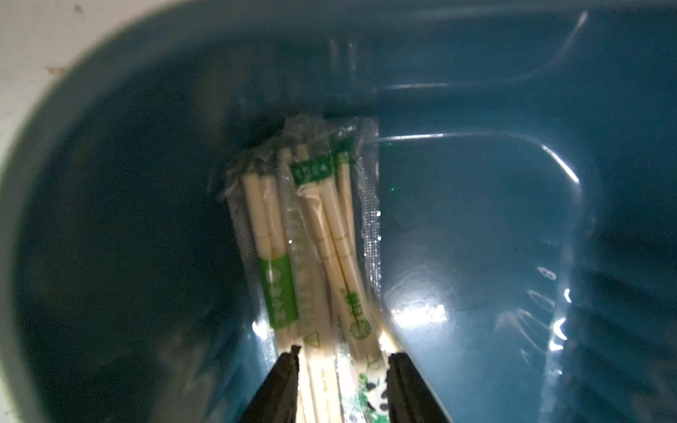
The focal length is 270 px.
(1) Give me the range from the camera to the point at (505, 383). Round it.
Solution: That's 0.12 m.
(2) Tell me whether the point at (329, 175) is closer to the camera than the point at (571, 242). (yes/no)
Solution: Yes.
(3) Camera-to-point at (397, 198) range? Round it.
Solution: It's roughly 0.10 m from the lens.
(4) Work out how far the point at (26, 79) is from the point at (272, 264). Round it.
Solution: I'd say 0.10 m.
